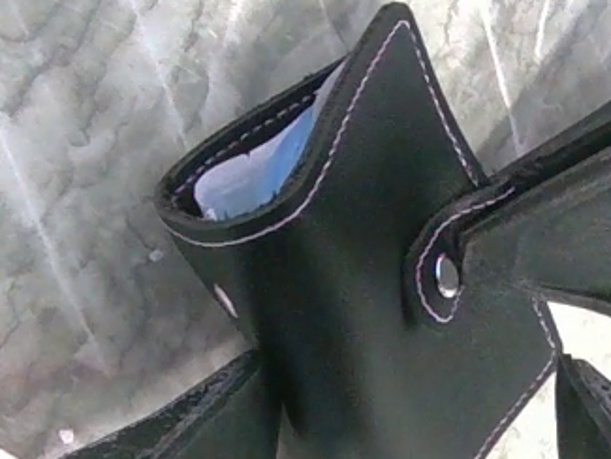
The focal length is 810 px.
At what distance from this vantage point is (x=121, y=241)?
153mm

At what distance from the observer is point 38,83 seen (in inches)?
5.57

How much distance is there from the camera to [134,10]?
14.7 cm

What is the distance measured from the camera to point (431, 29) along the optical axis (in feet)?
0.579

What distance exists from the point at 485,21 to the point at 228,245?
92 mm

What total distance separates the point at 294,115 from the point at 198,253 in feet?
0.121

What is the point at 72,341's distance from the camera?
0.152 m

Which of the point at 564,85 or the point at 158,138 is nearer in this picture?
the point at 158,138

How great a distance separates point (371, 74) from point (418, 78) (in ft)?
0.056

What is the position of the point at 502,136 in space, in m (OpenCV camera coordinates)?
(0.048, -0.023, 0.193)

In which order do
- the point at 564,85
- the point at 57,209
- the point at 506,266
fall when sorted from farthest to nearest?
1. the point at 564,85
2. the point at 506,266
3. the point at 57,209

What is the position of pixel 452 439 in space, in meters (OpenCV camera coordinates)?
(0.032, 0.046, 0.173)

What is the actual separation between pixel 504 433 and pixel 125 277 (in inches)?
3.90

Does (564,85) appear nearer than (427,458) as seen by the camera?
No

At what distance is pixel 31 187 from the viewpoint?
14.4cm

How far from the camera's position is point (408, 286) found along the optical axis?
15.9 centimetres

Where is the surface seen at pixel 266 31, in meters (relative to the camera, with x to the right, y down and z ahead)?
(-0.007, -0.037, 0.159)

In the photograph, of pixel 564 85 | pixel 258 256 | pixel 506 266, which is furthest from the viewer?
pixel 564 85

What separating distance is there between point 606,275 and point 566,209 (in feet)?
0.060

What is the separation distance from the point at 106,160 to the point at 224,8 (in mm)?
35

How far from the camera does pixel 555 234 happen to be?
0.533ft

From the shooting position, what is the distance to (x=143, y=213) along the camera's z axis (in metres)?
0.154
